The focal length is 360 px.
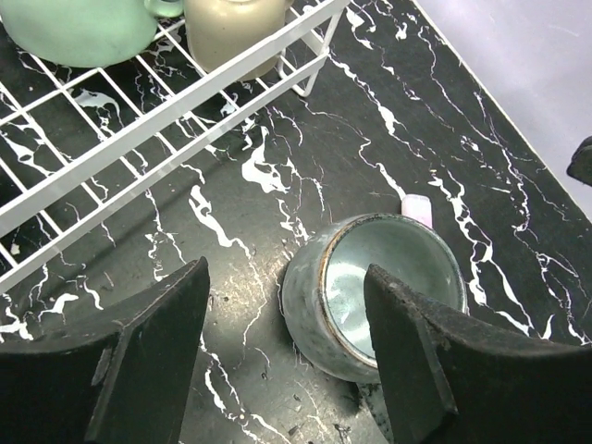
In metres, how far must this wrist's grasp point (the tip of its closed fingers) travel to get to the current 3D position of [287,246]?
0.118

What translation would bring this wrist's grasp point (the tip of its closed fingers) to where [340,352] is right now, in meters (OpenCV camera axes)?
(0.026, 0.042, 0.022)

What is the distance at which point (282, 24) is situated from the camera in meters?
0.226

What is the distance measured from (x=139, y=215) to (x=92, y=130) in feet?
0.248

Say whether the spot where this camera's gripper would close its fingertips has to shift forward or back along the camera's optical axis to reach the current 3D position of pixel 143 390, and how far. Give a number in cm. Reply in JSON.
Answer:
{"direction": "back", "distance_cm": 6.5}

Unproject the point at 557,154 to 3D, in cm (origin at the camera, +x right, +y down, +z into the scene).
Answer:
(25.1, -6.5, 33.6)

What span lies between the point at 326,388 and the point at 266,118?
208 millimetres

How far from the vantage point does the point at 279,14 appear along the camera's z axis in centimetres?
21.9

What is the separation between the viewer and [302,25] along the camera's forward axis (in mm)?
193

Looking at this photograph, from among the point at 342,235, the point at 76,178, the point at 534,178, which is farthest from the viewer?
the point at 534,178

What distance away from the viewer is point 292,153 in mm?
291

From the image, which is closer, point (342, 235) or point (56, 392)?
point (56, 392)

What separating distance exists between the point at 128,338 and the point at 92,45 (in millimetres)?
213

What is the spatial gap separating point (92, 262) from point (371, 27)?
0.318 meters

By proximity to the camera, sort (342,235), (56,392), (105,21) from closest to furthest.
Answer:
(56,392) → (342,235) → (105,21)

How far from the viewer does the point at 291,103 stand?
11.99 inches

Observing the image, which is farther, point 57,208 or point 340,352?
point 57,208

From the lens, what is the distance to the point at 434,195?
30.3 centimetres

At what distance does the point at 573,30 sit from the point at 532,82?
0.049 metres

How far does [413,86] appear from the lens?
333 mm

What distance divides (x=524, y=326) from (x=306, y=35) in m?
0.280

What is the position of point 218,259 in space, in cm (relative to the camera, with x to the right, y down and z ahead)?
(-5.0, 2.5, 25.6)

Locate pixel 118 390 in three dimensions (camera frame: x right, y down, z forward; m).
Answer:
(-0.034, 0.034, 0.072)

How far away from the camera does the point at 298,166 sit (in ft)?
0.947

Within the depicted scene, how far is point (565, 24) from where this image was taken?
0.300m

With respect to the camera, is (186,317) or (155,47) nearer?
(186,317)

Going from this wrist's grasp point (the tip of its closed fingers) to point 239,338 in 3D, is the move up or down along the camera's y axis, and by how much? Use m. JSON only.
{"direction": "down", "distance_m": 0.057}
